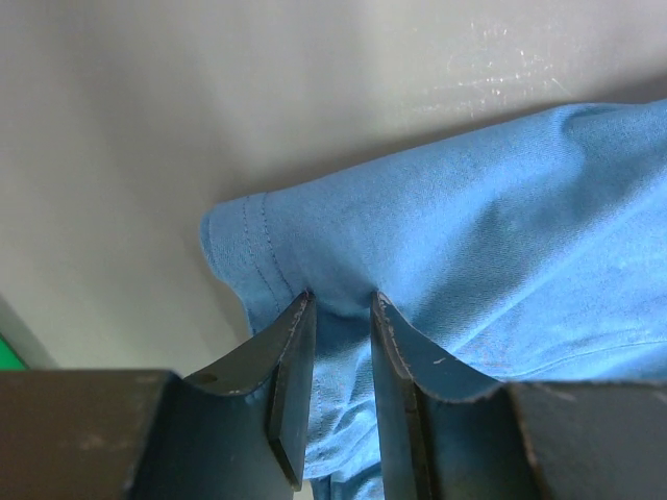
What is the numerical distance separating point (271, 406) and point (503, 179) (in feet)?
0.390

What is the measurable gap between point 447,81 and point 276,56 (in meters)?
0.058

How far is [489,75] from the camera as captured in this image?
14.0 centimetres

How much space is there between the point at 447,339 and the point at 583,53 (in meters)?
0.114

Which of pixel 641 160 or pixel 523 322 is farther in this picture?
pixel 523 322

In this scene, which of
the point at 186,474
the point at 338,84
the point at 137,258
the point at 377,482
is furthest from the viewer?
the point at 377,482

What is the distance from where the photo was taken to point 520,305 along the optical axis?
0.178 m

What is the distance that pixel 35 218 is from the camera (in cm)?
14.6

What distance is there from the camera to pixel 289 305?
0.453ft

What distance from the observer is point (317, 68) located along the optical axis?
0.439 feet

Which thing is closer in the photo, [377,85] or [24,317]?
[377,85]

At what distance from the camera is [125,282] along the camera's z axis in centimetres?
16.2

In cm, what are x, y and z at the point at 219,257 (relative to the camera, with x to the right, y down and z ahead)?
(-4.1, 0.2, 13.9)

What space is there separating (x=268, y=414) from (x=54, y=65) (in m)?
0.130

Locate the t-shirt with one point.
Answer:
(500, 209)

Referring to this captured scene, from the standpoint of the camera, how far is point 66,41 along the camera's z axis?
0.123 m

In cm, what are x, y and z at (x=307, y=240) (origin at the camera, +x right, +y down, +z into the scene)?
(-1.1, -0.4, 14.1)

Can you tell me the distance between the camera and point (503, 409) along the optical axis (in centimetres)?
3.4
